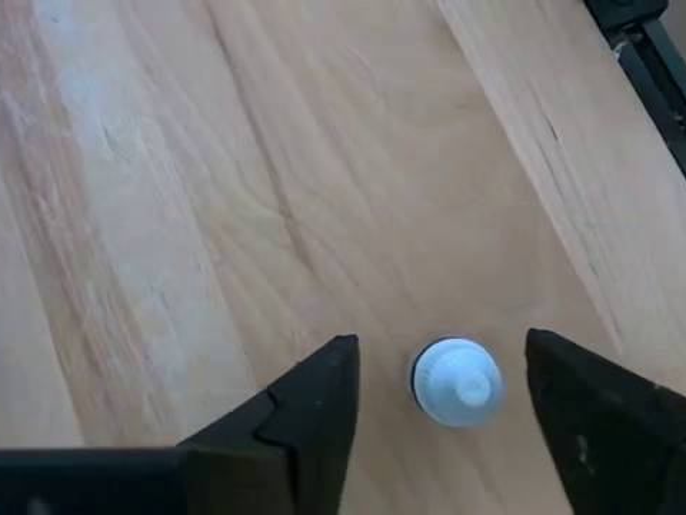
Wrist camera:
Query: Distance between end-effector fingertips and the small white-capped food coloring bottle near (456,382)?
Result: about 3 cm
